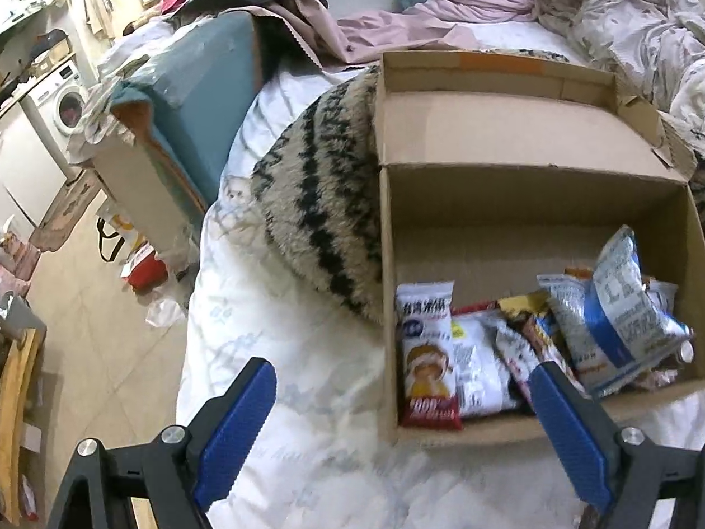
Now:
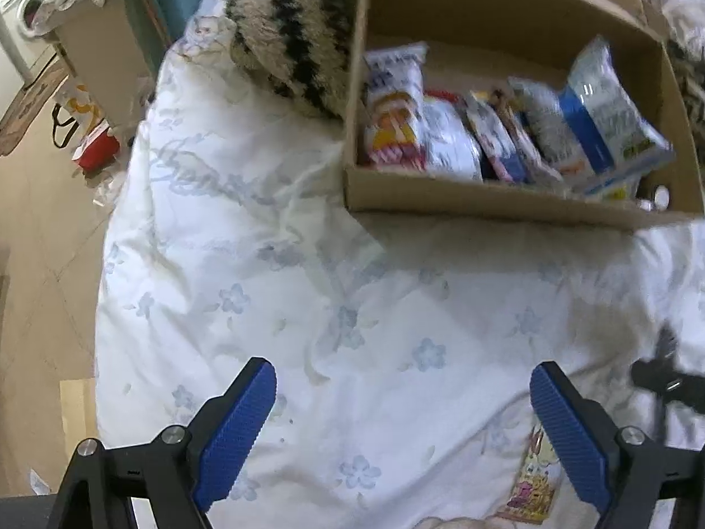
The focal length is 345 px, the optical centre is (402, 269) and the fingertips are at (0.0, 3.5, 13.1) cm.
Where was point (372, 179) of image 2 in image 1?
[414, 439]
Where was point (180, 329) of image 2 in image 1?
[261, 517]
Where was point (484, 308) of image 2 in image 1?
[516, 494]
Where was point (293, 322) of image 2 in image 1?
[356, 515]
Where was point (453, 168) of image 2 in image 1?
[483, 405]
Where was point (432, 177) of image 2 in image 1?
[465, 432]
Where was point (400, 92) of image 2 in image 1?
[432, 344]
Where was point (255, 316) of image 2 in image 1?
[324, 512]
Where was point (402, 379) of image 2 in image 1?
out of view
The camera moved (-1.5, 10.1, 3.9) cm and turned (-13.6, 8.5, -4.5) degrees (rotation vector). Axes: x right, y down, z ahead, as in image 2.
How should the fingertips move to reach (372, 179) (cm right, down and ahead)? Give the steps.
In image 1: (414, 439)
Lens distortion: too large to triangulate
Depth by eye ≈ 17.2 cm
Right of the camera = (x - centre x) · depth / focal length = (372 - 402) · 17.2 / 345 = -1.5 cm
Down from the camera = (y - centre y) · depth / focal length = (179 - 269) · 17.2 / 345 = -4.5 cm
From the fingertips = (right, down, depth) - fingertips = (-1.5, -4.5, 17.2) - (0.0, 3.5, 13.1) = (-1.5, -8.0, 4.1) cm
If I closed now, would that point be between the fingertips? no
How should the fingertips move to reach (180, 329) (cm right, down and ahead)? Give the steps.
In image 1: (261, 517)
Lens distortion: too large to triangulate
Depth by eye ≈ 19.4 cm
Right of the camera ≈ -14.8 cm
Down from the camera ≈ 4.0 cm
From the fingertips = (right, down, depth) - fingertips = (-14.8, 4.0, 19.4) - (0.0, 3.5, 13.1) = (-14.8, 0.5, 6.3) cm
If I closed now, would that point be between the fingertips? no
